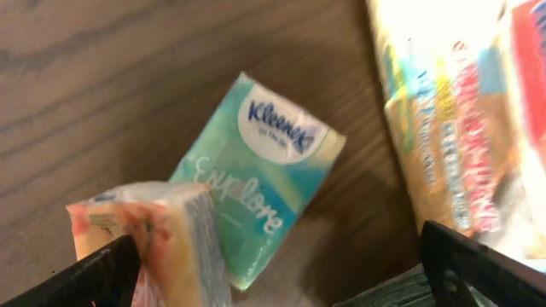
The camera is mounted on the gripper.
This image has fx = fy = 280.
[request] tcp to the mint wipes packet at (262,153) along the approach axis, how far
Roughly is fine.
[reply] 3 centimetres
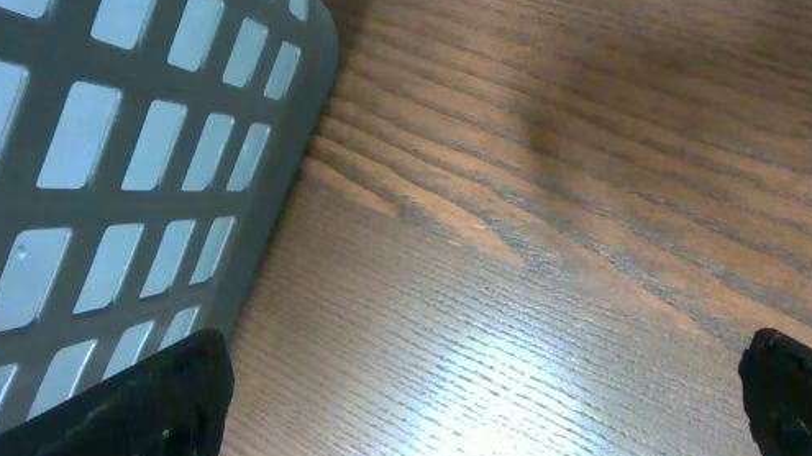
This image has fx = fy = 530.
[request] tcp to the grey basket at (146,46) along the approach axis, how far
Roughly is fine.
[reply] 5 centimetres
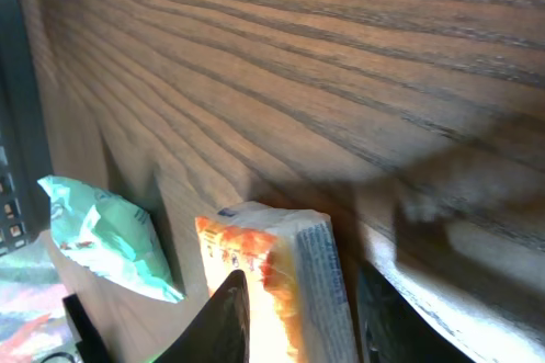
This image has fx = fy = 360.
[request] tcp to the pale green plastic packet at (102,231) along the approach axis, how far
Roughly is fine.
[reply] 10 centimetres
